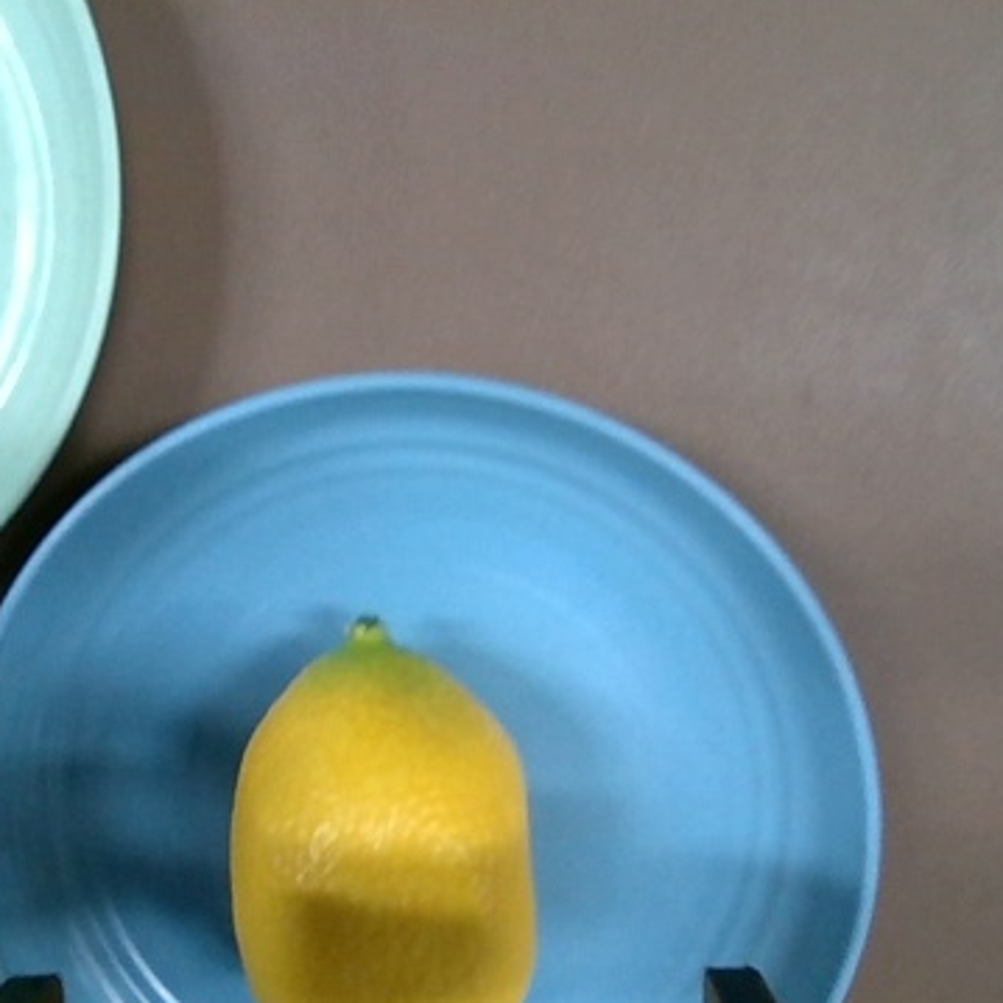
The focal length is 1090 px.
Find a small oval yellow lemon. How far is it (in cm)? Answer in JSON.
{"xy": [384, 853], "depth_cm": 19.1}
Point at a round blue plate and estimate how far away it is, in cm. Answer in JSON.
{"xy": [677, 643], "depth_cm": 23.6}
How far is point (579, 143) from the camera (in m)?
0.231
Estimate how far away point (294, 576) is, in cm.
24.1
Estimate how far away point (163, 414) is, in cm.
24.4
